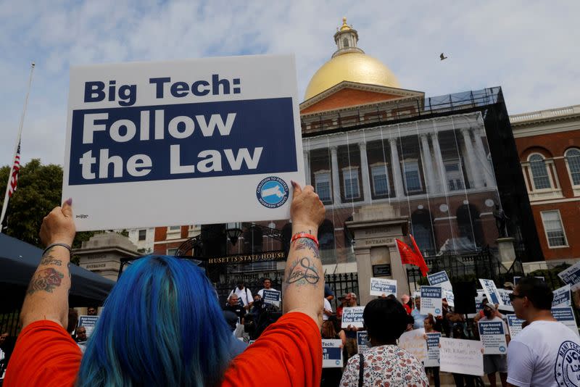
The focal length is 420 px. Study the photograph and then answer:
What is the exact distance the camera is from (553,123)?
3603 cm

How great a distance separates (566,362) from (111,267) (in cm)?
1392

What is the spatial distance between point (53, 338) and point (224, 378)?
0.54 meters

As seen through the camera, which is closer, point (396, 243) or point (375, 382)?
point (375, 382)

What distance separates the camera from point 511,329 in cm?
650

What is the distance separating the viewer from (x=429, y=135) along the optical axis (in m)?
29.6

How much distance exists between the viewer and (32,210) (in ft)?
81.7

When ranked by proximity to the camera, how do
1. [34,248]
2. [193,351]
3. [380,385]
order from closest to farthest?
[193,351]
[380,385]
[34,248]

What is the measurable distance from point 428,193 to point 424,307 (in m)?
21.6

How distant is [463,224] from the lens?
1062 inches

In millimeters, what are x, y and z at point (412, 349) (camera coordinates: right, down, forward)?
(1892, 2406, 6414)

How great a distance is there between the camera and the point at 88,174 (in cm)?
194

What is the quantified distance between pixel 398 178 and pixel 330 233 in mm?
7089

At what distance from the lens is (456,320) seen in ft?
27.1

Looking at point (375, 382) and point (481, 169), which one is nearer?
point (375, 382)

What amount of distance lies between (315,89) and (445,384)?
45.7 metres

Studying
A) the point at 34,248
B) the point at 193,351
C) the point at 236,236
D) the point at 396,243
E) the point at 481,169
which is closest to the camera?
the point at 193,351

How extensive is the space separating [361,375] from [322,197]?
2927 cm

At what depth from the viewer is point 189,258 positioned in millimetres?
1797

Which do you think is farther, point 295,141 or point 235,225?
point 235,225

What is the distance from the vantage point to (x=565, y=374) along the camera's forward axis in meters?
2.64

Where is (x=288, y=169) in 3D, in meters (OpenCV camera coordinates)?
(-0.01, -0.11, 1.92)

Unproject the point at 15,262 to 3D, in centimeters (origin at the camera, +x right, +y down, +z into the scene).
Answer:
(-310, 78, 471)
